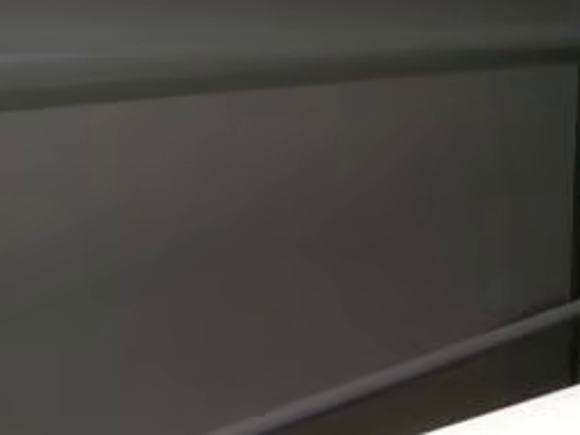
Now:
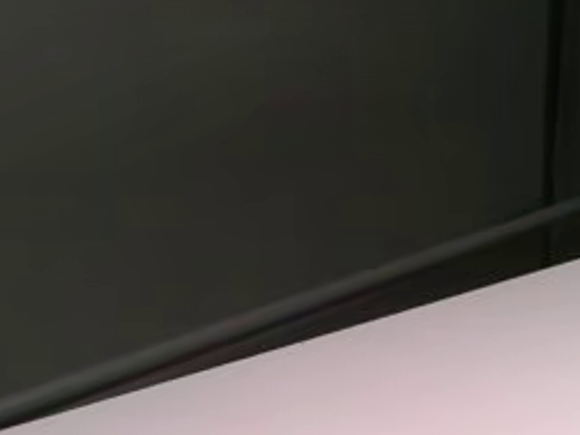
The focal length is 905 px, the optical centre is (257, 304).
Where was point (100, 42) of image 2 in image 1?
[142, 145]
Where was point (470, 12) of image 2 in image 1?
[499, 111]
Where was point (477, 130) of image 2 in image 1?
[506, 223]
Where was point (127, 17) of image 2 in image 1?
[169, 121]
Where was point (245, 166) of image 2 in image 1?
[278, 261]
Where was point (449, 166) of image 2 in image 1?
[478, 259]
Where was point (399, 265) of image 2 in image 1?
[428, 361]
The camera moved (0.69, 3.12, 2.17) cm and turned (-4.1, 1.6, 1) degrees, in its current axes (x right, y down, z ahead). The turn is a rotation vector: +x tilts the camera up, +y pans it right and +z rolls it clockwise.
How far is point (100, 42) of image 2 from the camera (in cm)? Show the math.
In image 1: (142, 145)
Lens distortion: small
With the camera's turn undone = (142, 145) rotated by (4.1, -1.6, -1) degrees = (111, 79)
Parallax in y = 79 − 42 = 37 px
Pixels from centre = 79 − 304 = -225 px
Depth = (focal length × move down − pixels from centre × move ahead) / parallax = (905 × 3.12 − (-225) × 2.17) / 37 = (2823.6 − (-488.25)) / 37 = 3311.85 / 37 = 89.5 cm
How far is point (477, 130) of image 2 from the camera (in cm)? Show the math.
In image 1: (506, 223)
Lens distortion: small
With the camera's turn undone = (506, 223) rotated by (4.1, -1.6, -1) degrees = (479, 154)
Parallax in y = 154 − 130 = 24 px
Pixels from centre = 154 − 304 = -150 px
Depth = (focal length × move down − pixels from centre × move ahead) / parallax = (905 × 3.12 − (-150) × 2.17) / 24 = (2823.6 − (-325.5)) / 24 = 3149.1 / 24 = 131.2 cm
